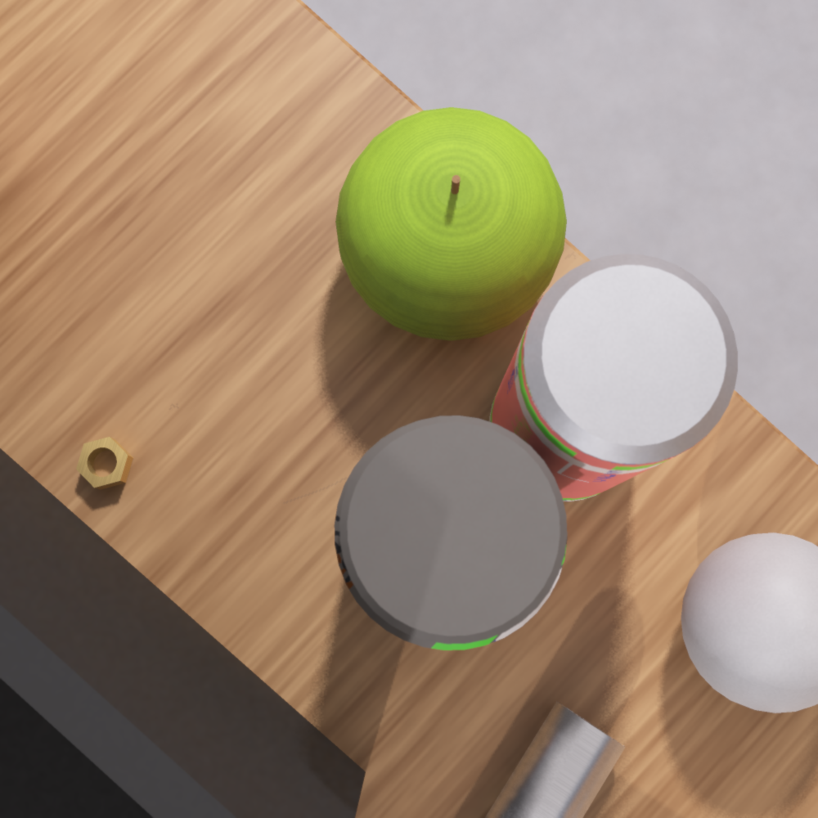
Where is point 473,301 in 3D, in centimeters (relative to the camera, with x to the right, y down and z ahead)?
(2.0, -3.4, 36.7)

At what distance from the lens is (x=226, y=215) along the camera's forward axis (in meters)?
0.429

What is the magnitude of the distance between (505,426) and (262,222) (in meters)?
0.133

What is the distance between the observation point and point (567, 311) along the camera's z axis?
11.29 inches

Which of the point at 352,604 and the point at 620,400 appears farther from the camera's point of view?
the point at 352,604

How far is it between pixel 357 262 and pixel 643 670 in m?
0.171

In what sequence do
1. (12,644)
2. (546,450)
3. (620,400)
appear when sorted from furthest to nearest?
(546,450) → (620,400) → (12,644)

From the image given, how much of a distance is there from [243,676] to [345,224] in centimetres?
15.1

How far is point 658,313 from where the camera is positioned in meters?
0.287

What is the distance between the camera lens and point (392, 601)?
283 millimetres

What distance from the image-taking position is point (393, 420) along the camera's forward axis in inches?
16.46

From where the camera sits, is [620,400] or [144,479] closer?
[620,400]

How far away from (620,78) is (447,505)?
104.6cm

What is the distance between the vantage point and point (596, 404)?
0.929ft

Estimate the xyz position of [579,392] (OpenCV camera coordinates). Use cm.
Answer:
(4.1, -0.4, 28.4)

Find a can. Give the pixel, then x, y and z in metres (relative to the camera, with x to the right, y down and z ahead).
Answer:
[618,371], at (0.051, -0.009, 0.284)

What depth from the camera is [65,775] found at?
39.7cm

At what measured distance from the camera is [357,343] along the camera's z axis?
0.422 metres

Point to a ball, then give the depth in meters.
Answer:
(757, 622), 0.354 meters
